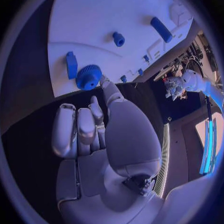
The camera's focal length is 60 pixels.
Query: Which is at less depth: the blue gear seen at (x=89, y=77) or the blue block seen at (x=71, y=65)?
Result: the blue block
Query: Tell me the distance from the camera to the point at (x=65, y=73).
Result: 8.6 centimeters
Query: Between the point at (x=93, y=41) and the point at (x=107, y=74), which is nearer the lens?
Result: the point at (x=93, y=41)
